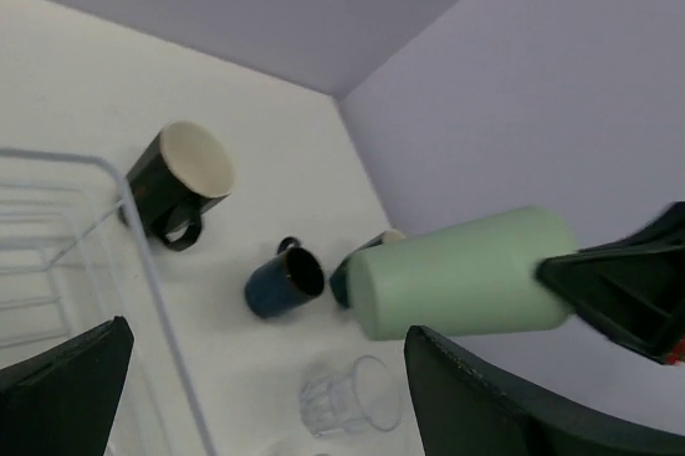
[request] If this photo were printed mirror-reversed across a two-page spread, which page would the black mug at (183, 173) be on, left or right?
[reply] right
[request] Scanning this photo from bottom to top, which of the black mug at (183, 173) or the navy mug at (289, 281) do you reach last?
[reply] the black mug
[request] Pulled directly away from the camera, would the mint green tumbler at (459, 278) lead the way ahead of the black mug at (183, 173)?
[reply] no
[request] If the mint green tumbler at (459, 278) were pushed directly toward the centre of the photo, which way would it move in the image, right or left?
[reply] left
[request] Passing an item from the spot of the mint green tumbler at (459, 278) to the spot of the navy mug at (289, 281), which image direction does it move: right or left?
[reply] left
[request] Which side of the frame, left or right, is free of the black mug at (183, 173)?
[reply] right
